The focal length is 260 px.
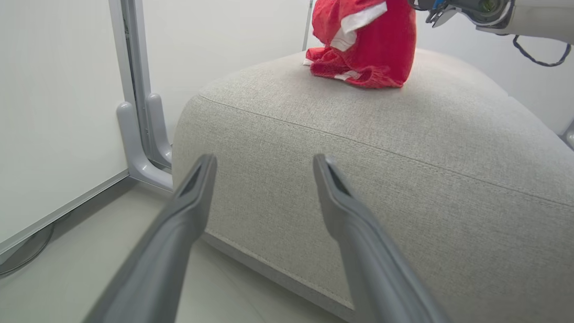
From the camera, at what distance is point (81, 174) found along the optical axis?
496mm

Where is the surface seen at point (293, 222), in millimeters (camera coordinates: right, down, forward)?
(8, 77, 334)

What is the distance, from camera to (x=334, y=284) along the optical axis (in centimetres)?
35.0

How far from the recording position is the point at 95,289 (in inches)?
17.25

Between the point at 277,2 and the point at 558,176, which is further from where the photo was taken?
the point at 277,2

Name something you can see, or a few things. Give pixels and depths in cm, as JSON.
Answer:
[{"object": "red garment", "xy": [367, 30], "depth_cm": 34.9}, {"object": "grey seat", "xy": [409, 161], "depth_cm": 27.0}]

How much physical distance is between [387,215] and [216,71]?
710mm

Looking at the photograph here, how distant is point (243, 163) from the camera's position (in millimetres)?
334

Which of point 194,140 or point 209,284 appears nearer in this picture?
point 194,140

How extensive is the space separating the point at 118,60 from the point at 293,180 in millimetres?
458

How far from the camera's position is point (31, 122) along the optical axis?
38.1 centimetres

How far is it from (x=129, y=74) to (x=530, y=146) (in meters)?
0.679

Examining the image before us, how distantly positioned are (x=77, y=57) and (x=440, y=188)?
585mm

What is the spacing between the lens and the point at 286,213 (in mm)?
333

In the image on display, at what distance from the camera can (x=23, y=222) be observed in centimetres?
41.8

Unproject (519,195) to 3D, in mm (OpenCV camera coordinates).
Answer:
(216, 31, 243)

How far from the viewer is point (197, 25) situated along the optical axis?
655 mm

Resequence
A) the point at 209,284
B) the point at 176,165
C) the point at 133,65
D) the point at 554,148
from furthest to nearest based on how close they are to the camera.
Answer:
the point at 133,65, the point at 209,284, the point at 176,165, the point at 554,148
